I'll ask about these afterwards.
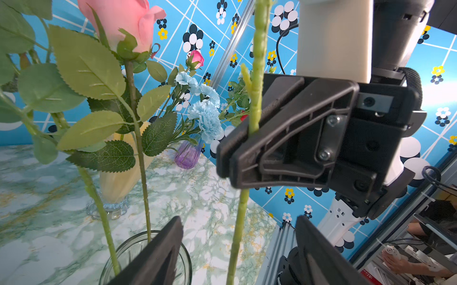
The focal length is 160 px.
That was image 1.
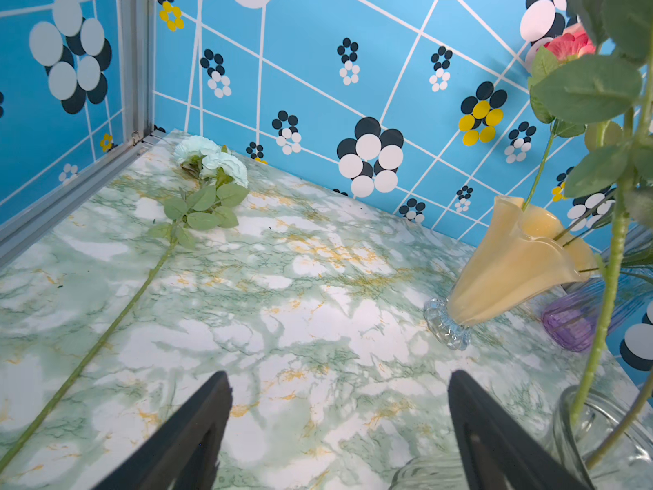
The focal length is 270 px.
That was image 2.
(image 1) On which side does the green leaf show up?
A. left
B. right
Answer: A
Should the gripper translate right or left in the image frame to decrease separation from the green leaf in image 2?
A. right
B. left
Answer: A
